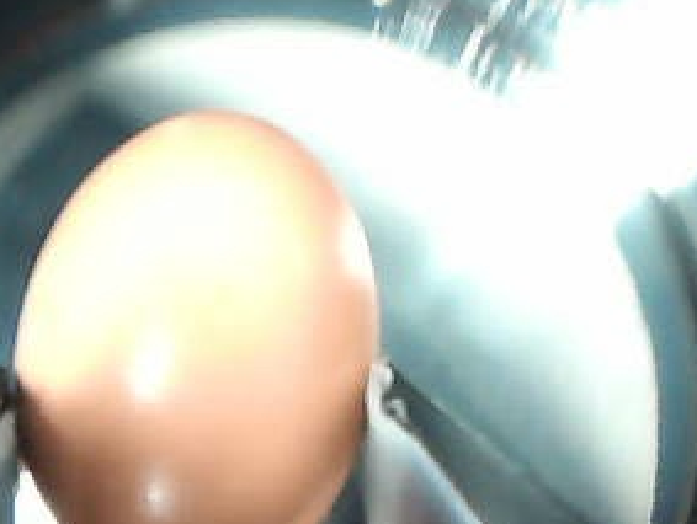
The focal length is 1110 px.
**Distance between the spot at (x=350, y=463) and the reddish-brown egg seen at (x=198, y=338) please
(Unit: inches)**
1.0 inches

**What distance is the reddish-brown egg seen at (x=198, y=338) from the camera at? (Unit: inches)**
4.5 inches

**Check which of the spot at (x=299, y=126) and the spot at (x=350, y=463) is farther from the camera.**
the spot at (x=299, y=126)

**Depth estimate for the spot at (x=483, y=94), please. (Unit: inches)**
7.5 inches

**Distance of the spot at (x=6, y=434) from the lens? (Unit: inches)**
4.3 inches

